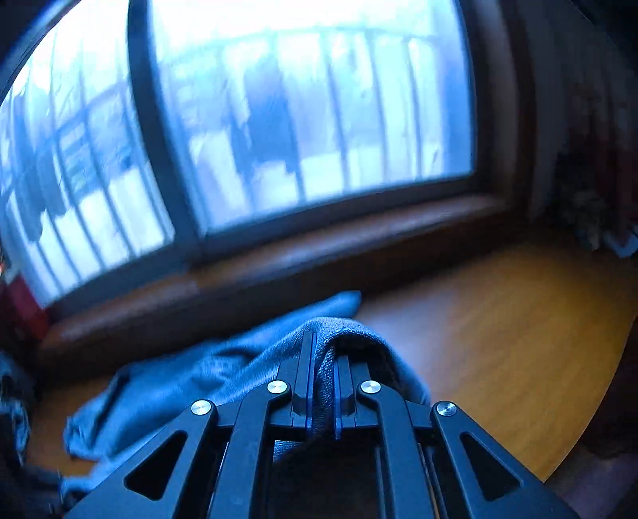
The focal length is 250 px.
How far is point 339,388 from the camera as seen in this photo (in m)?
0.080

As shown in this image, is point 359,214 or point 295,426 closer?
point 295,426

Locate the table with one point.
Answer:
(498, 338)

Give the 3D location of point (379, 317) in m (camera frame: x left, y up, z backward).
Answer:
(-0.103, -0.081, -0.412)

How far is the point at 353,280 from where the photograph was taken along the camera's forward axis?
45.3cm

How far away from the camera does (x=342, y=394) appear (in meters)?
0.076

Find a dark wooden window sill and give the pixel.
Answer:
[278, 260]

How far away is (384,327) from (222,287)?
28.0 cm

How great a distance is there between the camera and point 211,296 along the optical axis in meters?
0.389

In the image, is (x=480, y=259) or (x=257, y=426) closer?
(x=257, y=426)

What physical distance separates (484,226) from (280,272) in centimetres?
48.8

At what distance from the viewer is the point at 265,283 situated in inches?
15.95

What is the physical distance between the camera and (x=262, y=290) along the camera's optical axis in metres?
0.409

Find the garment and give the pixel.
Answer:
(180, 379)

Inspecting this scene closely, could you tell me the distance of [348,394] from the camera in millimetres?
76

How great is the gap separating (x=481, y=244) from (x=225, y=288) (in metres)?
0.591

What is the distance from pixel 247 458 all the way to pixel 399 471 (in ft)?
0.124

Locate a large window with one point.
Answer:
[298,99]

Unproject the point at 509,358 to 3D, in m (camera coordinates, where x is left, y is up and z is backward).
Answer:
(-0.300, -0.139, -0.283)

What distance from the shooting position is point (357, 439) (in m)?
0.065
